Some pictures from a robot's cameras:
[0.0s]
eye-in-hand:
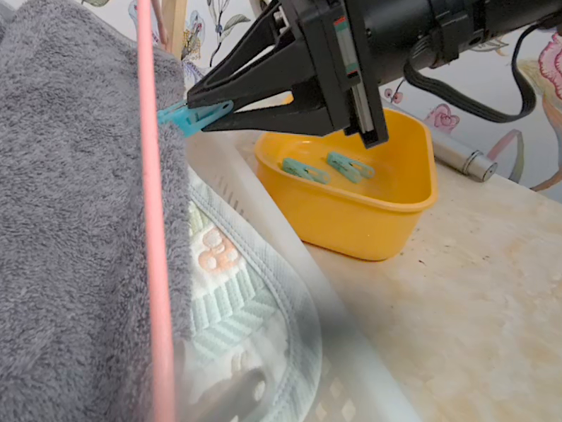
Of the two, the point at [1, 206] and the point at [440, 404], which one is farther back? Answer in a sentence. The more distant is the point at [440, 404].
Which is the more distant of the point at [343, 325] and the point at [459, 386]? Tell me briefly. The point at [459, 386], I'd say.
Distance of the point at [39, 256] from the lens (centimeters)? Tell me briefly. Roughly 16.6 cm from the viewpoint.
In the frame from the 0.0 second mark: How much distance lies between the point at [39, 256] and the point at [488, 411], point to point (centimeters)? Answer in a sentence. I get 31.4 cm.
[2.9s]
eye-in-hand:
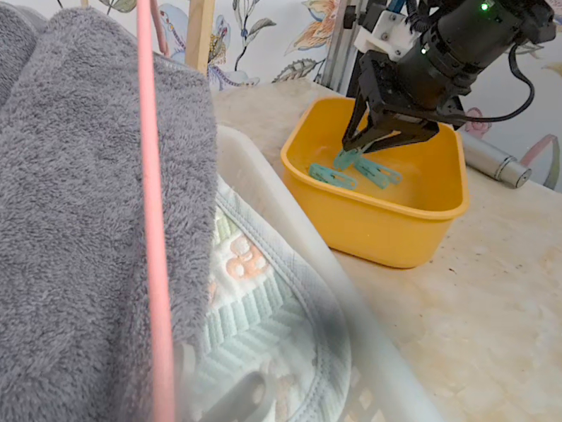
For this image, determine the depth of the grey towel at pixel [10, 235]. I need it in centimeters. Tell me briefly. Approximately 17.2 cm.
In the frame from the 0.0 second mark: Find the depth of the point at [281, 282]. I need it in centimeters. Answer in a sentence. It's about 24.3 cm away.
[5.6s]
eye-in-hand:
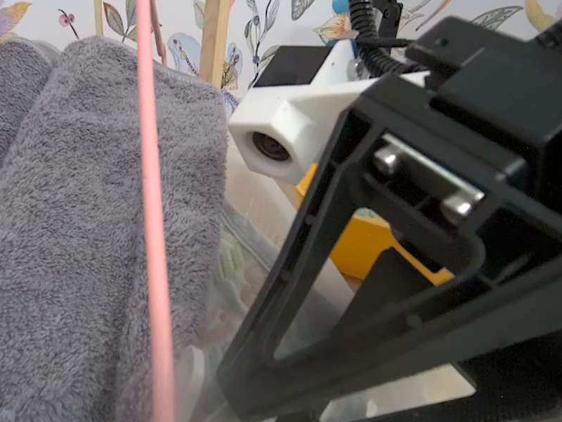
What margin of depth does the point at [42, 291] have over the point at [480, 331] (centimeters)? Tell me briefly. Roughly 5.7 cm.
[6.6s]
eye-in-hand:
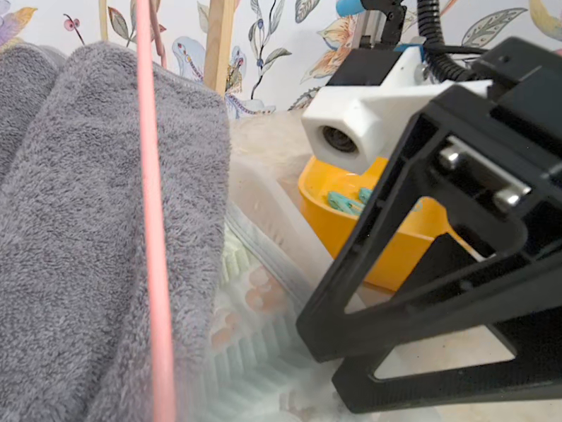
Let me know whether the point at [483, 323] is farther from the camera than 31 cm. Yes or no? no
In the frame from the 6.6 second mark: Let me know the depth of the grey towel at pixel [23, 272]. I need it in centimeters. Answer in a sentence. The grey towel at pixel [23, 272] sits about 17.2 cm away.
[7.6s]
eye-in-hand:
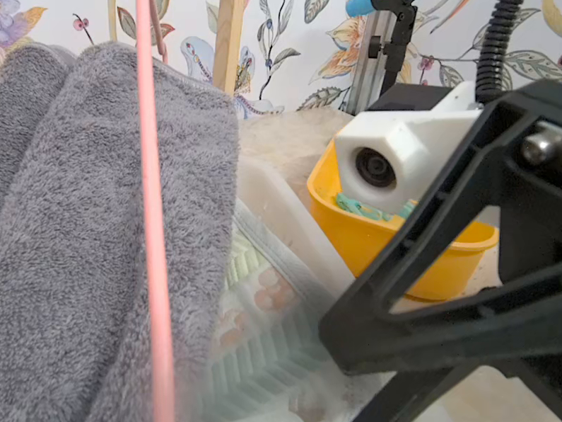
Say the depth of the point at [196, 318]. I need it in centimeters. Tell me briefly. Close to 16.8 cm.
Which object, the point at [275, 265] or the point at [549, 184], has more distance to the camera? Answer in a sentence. That's the point at [275, 265].
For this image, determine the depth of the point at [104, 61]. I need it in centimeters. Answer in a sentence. The camera is 26.5 cm from the point at [104, 61].
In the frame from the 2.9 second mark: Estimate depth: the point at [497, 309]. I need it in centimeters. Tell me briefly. About 45.5 cm.
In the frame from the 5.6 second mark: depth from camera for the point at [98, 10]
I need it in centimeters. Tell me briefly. Looks like 55.9 cm.
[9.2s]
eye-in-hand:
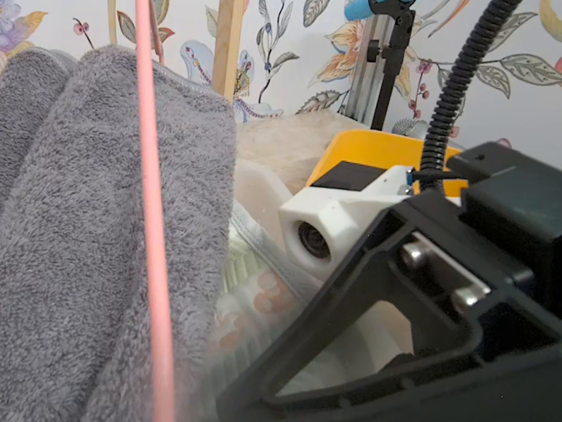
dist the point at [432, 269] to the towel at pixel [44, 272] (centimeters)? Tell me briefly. Just about 13.7 cm.
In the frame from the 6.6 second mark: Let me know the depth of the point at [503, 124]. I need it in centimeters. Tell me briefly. Somewhere near 15.5 cm.
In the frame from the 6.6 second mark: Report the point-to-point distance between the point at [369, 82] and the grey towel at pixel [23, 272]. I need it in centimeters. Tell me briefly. Somewhere around 16.7 cm.
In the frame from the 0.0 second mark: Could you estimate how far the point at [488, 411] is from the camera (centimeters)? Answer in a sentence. The camera is 35.9 cm from the point at [488, 411].
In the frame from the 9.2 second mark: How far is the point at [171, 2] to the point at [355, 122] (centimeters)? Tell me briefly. roughly 39.8 cm
